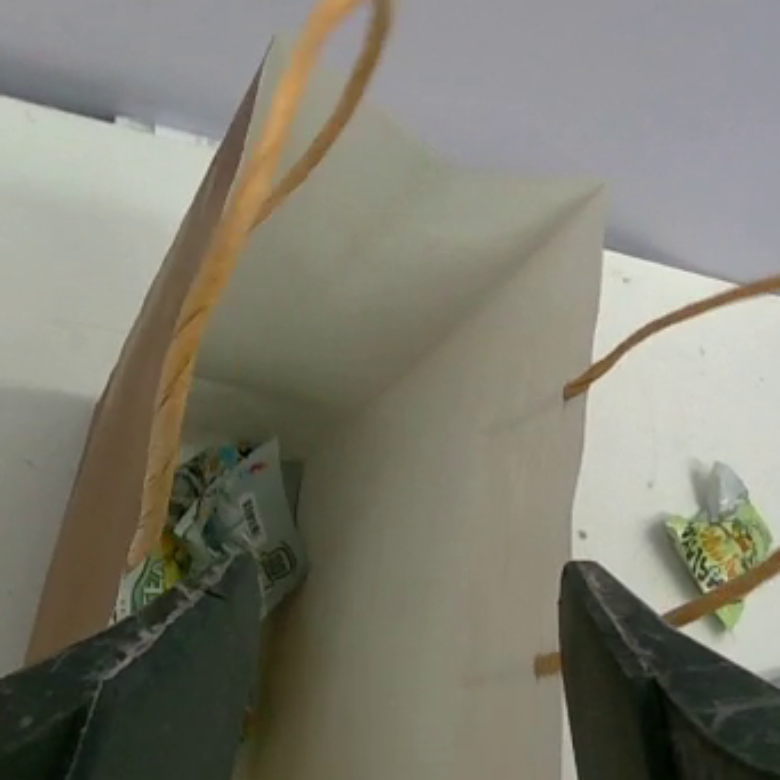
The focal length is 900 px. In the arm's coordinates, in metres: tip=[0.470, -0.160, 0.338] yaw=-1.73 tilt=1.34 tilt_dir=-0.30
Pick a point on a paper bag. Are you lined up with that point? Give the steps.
Paper bag: at (400, 327)
Going straight down, the gripper lands at: (86, 758)
Error right in the picture ≈ 0.059 m
Error up in the picture ≈ 0.141 m
Picture right, in the arm's axes = (cos(yaw), sin(yaw)) = (cos(-1.73), sin(-1.73)) = (-0.159, -0.987)
Picture up, in the arm's axes = (-sin(yaw), cos(yaw)) = (0.987, -0.159)
Move = error right × picture right + error up × picture up = 0.059 × (-0.159, -0.987) + 0.141 × (0.987, -0.159) = (0.130, -0.081) m
Goal = tip + move = (0.470, -0.160) + (0.130, -0.081) = (0.600, -0.241) m
Distance to move = √(0.130² + (-0.081)²) = 0.153 m
Lined up (within 0.02 m)? 0.153 ≥ 0.02, so no
